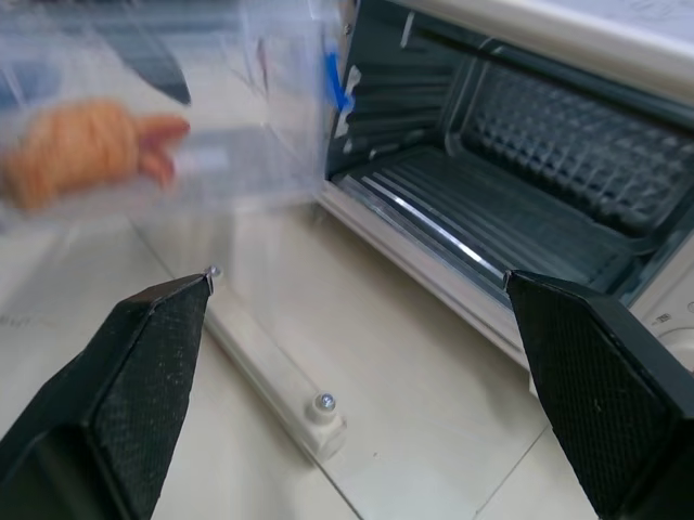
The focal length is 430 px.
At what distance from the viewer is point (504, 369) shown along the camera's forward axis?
0.880 ft

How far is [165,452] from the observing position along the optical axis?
0.073 m

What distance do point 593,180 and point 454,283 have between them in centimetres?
19.8

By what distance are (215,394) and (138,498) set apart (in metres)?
0.166

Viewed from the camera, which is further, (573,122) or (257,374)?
(573,122)

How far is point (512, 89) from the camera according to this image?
41.6 centimetres

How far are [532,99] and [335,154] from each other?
20.4 cm

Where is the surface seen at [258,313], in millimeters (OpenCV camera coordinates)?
(-52, 35, 271)

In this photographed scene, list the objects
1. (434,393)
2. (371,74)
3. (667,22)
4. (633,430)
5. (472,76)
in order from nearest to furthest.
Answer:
(633,430) → (667,22) → (434,393) → (371,74) → (472,76)

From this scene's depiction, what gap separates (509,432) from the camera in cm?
23.5

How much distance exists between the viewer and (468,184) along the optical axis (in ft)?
1.366

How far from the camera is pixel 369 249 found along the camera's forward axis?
34.9cm

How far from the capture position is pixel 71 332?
0.241 metres

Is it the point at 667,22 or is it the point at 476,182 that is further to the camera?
the point at 476,182

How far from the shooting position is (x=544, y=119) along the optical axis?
40.3 cm

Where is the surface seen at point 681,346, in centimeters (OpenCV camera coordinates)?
(15.5, 4.0, 19.2)

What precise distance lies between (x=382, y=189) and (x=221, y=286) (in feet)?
0.537

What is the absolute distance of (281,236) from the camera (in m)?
0.342

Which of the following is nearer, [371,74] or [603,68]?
[603,68]

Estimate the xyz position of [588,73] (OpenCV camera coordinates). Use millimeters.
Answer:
(123, -92, 212)

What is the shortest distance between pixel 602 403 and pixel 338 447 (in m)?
0.165

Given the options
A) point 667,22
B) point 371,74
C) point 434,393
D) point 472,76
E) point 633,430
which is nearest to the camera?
point 633,430

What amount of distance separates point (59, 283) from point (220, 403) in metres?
0.139
